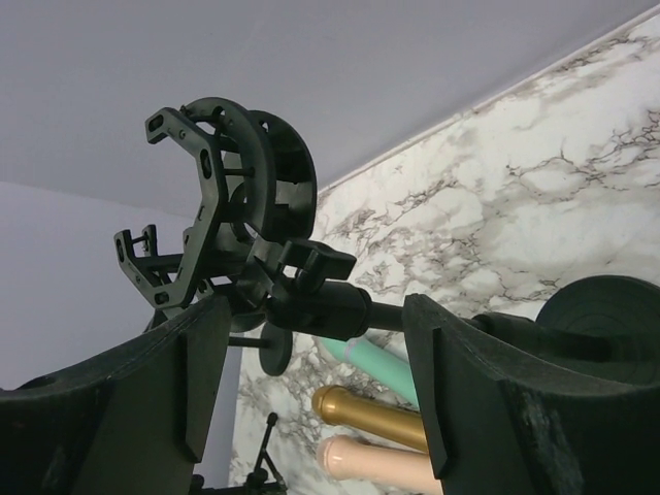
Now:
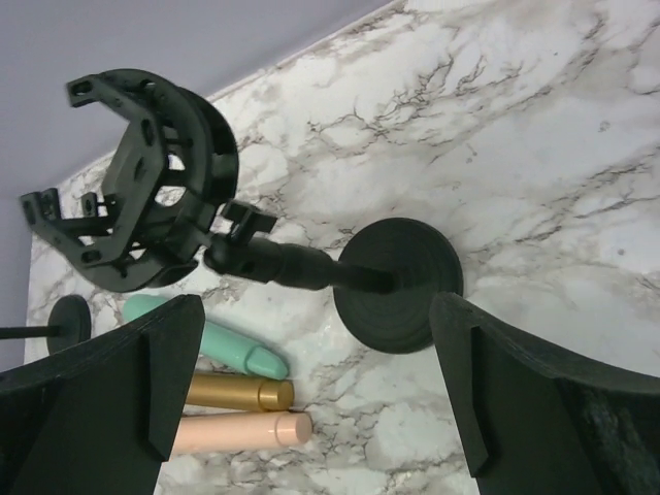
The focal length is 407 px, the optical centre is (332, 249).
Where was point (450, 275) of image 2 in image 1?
out of view
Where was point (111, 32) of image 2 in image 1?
[328, 98]
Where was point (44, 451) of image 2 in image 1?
on the gripper
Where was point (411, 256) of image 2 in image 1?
[634, 320]
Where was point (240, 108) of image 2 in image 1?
[435, 153]
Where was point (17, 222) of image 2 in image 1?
hidden
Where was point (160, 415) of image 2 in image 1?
on the gripper
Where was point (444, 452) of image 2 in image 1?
out of view
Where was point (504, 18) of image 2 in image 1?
out of view
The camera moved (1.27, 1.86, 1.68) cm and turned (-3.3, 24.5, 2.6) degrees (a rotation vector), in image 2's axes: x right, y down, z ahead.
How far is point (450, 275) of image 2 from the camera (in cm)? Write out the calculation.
Same point in image 1: out of view, so can't triangulate
Depth by eye ≈ 29.8 cm
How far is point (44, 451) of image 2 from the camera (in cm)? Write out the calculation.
Same point in image 1: it moves with the camera, so can't triangulate
Depth by eye ≈ 6.7 cm
